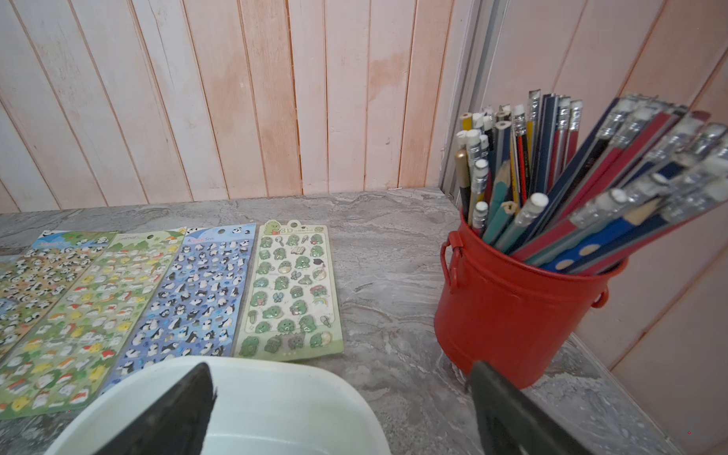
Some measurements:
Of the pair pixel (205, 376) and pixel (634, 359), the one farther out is pixel (634, 359).
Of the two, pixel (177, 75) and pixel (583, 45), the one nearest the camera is pixel (583, 45).
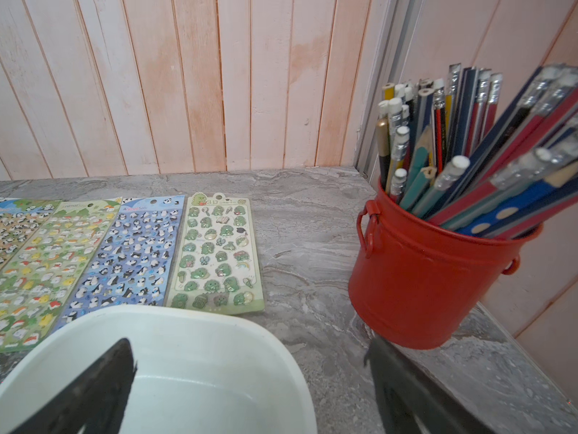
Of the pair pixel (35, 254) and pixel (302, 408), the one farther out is pixel (35, 254).
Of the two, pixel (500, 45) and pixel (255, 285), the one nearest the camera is pixel (255, 285).
